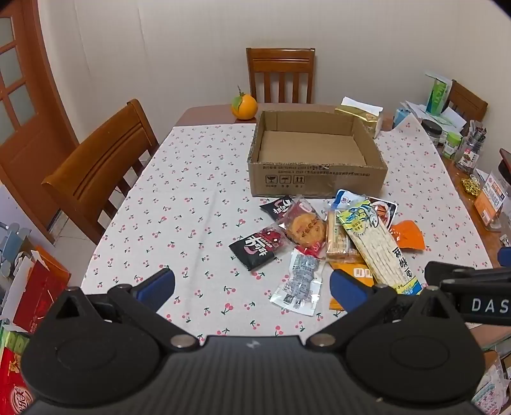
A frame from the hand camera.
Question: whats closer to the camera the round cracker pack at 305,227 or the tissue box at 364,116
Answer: The round cracker pack.

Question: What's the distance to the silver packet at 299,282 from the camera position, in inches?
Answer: 12.4in.

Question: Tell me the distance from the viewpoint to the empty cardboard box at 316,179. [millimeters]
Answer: 408mm.

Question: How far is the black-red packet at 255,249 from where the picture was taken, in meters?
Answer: 0.352m.

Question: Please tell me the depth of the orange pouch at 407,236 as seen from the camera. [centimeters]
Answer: 33.7cm.

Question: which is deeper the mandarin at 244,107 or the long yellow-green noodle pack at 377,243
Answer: The mandarin.

